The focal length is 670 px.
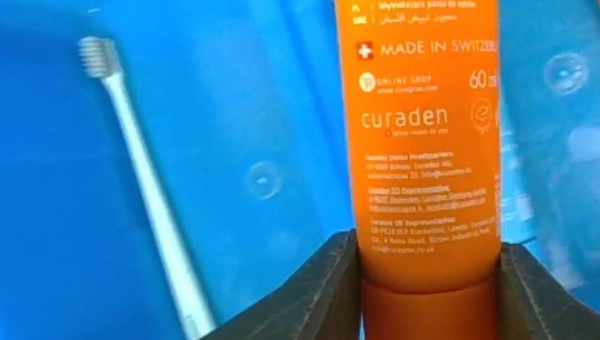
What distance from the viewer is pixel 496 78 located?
0.127m

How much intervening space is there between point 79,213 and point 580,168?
0.225 m

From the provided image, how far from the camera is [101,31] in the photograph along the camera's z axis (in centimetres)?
36.2

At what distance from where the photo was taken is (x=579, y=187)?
27.9 centimetres

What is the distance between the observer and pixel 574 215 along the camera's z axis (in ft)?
0.920

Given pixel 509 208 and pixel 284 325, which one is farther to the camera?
pixel 509 208

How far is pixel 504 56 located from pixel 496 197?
0.183 m

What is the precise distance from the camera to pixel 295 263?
0.333 m

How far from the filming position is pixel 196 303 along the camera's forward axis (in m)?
0.351

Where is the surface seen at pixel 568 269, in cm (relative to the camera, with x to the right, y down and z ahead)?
(11.9, 4.5, 28.3)

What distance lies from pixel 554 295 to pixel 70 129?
10.92 inches

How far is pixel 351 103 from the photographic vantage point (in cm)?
12.6

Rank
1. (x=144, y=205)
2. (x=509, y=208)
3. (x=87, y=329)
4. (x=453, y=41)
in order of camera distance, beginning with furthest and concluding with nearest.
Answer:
(x=144, y=205) > (x=87, y=329) > (x=509, y=208) > (x=453, y=41)

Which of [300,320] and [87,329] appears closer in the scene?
[300,320]

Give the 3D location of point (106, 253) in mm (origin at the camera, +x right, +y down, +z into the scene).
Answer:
(-87, 39, 333)

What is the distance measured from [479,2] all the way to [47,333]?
23.5cm

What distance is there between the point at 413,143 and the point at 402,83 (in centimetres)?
1.1

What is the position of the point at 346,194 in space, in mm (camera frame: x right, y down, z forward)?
(15, 8, 206)

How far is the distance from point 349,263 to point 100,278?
223 mm

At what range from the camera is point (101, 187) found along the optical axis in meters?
0.343

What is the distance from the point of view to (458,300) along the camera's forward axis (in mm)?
126

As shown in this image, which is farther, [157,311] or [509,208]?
[157,311]

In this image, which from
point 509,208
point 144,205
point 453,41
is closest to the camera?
point 453,41
